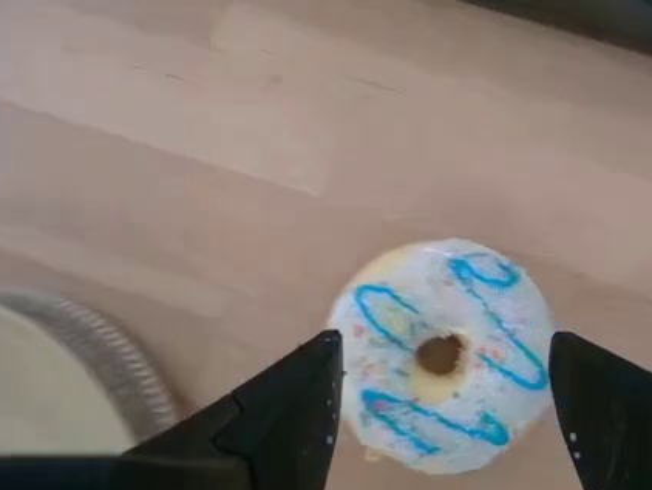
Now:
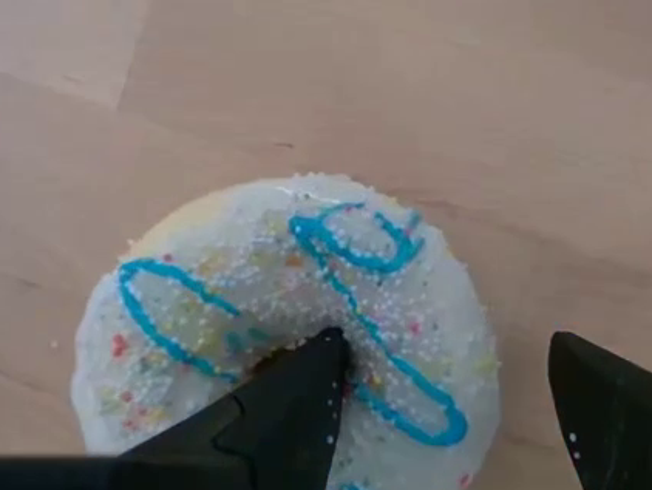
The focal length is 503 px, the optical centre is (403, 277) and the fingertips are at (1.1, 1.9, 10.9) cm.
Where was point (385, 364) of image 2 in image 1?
[508, 343]
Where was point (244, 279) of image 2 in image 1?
[422, 293]
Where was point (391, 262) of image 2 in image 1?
[505, 282]
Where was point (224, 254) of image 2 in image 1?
[411, 280]
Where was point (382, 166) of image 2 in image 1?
[482, 225]
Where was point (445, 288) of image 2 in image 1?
[535, 299]
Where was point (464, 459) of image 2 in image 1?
[546, 397]
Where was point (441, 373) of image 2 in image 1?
[538, 349]
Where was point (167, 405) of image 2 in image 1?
[383, 363]
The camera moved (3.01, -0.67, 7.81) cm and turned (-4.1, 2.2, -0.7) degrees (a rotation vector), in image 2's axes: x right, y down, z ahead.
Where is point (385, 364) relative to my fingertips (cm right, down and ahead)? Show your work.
Match in image 1: (508, 343)
Lens distortion: small
Corrected for the turn = (508, 343) rotated by (4.1, -2.2, 0.7) degrees = (487, 307)
Shift in x = 487 - 385 = 102 px
Pixels from centre = 487 - 403 = 84 px
Depth = (focal length * move right - pixels from centre * move ahead) / shift = (503 * 3.01 - 84 * 7.81) / 102 = (1514.03 - 656.04) / 102 = 857.99 / 102 = 8.4 cm
Right of the camera = (x - centre x) * depth / focal length = (385 - 403) * 8.4 / 503 = -0.3 cm
Down from the camera = (y - centre y) * depth / focal length = (364 - 277) * 8.4 / 503 = 1.5 cm
Offset = (right, down, depth) - fingertips = (-0.3, 1.5, 8.4) - (1.1, 1.9, 10.9) = (-1.4, -0.4, -2.5) cm
Between the fingers? maybe
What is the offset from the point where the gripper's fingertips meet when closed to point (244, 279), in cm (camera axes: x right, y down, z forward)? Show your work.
Match in image 1: (422, 293)
Lens distortion: small
Corrected for the turn = (422, 293) rotated by (4.1, -2.2, 0.7) degrees = (403, 257)
Shift in x = 403 - 244 = 159 px
Pixels from centre = 403 - 403 = 0 px
Depth = (focal length * move right - pixels from centre * move ahead) / shift = (503 * 3.01 - 0 * 7.81) / 159 = (1514.03 - 0) / 159 = 1514.03 / 159 = 9.5 cm
Right of the camera = (x - centre x) * depth / focal length = (244 - 403) * 9.5 / 503 = -3.0 cm
Down from the camera = (y - centre y) * depth / focal length = (279 - 277) * 9.5 / 503 = 0.0 cm
Offset = (right, down, depth) - fingertips = (-3.0, 0.0, 9.5) - (1.1, 1.9, 10.9) = (-4.1, -1.9, -1.4) cm
Between the fingers? no
